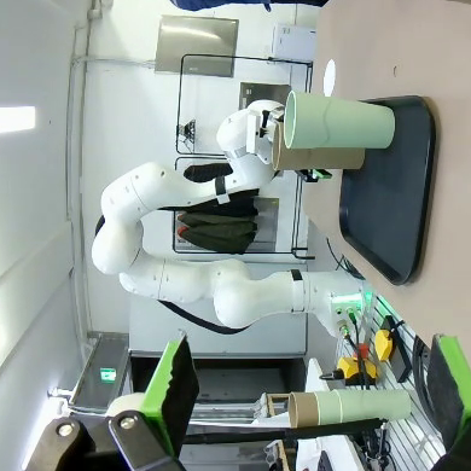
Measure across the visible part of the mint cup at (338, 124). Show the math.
Actual span ≈ 7.1 cm
Endpoints: (335, 146), (342, 99)
Span in the image = √((342 − 335)² + (146 − 99)²) = 48 px
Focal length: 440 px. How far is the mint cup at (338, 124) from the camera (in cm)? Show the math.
Distance = focal length × actual span / span in the image = 440 × 7.1 / 48 = 65.1 cm
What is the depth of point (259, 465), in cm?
336.4
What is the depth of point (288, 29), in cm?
391.3
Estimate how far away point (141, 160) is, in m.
3.884
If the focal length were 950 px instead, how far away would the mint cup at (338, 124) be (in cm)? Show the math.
Distance = focal length × actual span / span in the image = 950 × 7.1 / 48 = 140.5 cm
